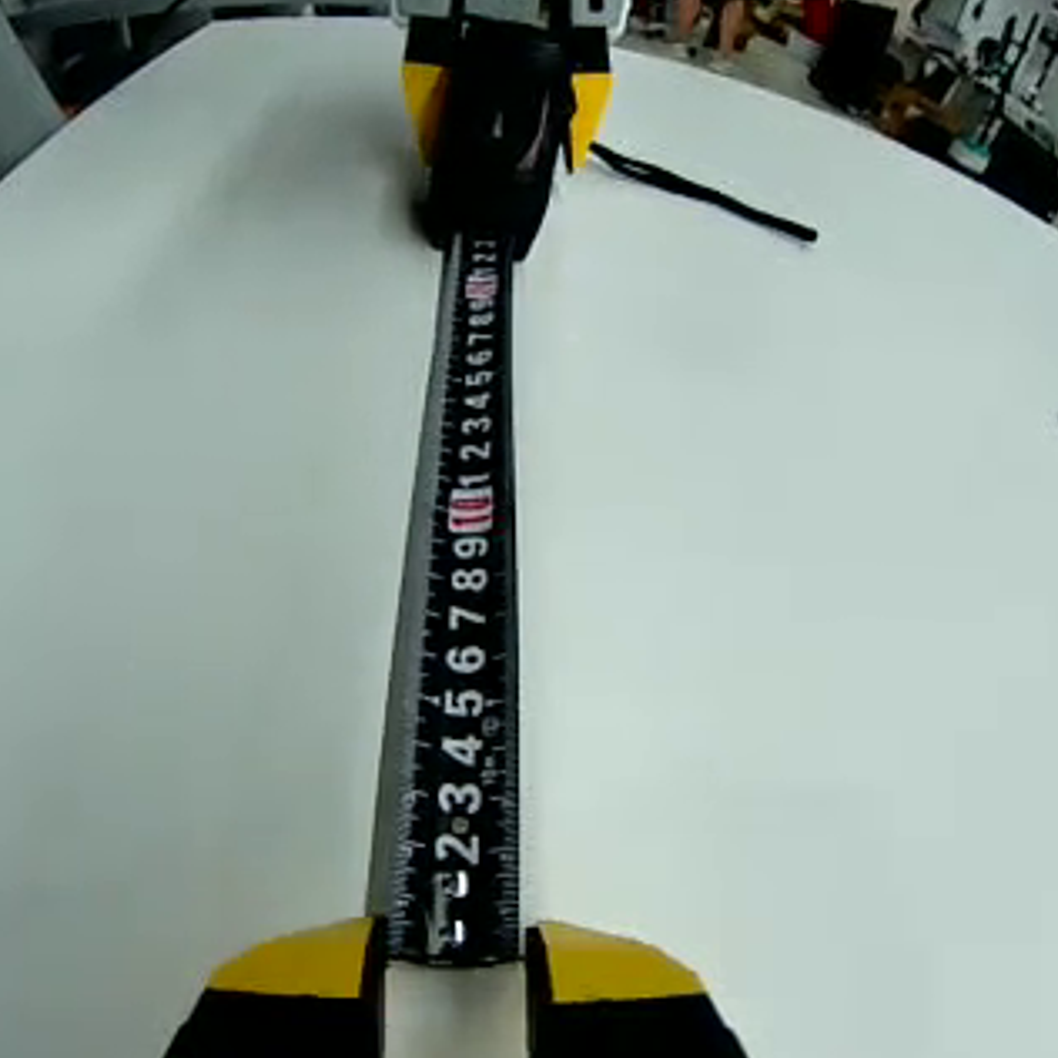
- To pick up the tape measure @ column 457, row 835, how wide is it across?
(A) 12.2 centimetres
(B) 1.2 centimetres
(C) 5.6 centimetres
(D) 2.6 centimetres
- D
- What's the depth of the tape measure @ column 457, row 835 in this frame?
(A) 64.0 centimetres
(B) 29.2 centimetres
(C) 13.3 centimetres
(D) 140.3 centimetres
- C
